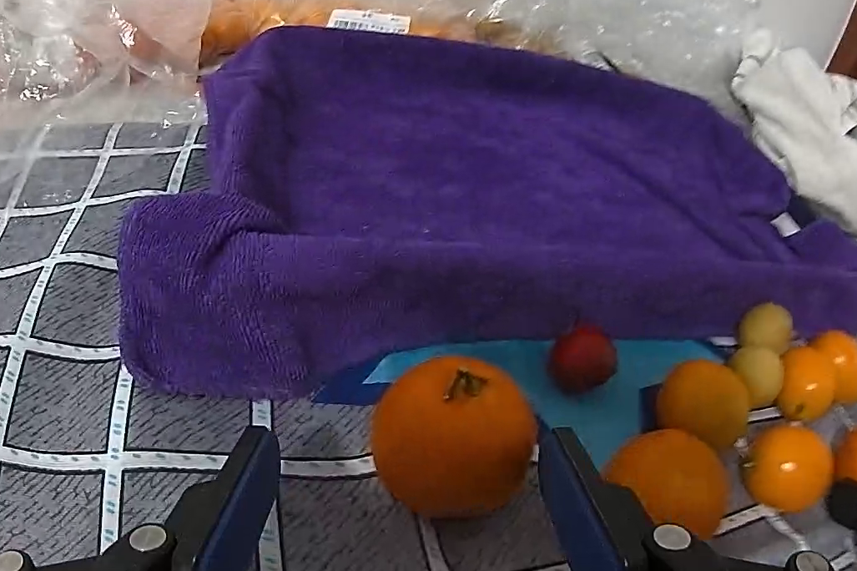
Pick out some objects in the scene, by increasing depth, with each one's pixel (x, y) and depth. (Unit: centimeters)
- orange fruit: [451, 436], 11.5 cm
- orange fruit: [676, 477], 11.8 cm
- orange fruit: [787, 468], 13.2 cm
- orange fruit: [706, 400], 14.4 cm
- small red fruit: [582, 360], 15.9 cm
- orange fruit: [806, 394], 16.2 cm

